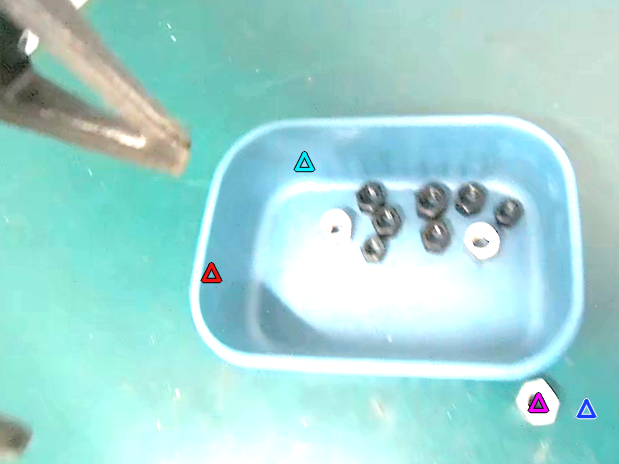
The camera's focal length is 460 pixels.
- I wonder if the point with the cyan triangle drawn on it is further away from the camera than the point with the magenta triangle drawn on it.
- yes
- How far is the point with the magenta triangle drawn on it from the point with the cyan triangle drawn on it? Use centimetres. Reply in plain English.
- roughly 24.4 cm
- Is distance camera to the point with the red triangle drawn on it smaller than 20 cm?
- no
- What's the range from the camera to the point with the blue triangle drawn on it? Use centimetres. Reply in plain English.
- Around 27.6 cm.
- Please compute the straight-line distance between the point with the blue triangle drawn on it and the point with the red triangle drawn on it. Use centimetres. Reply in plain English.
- Straight line: 27.4 cm.
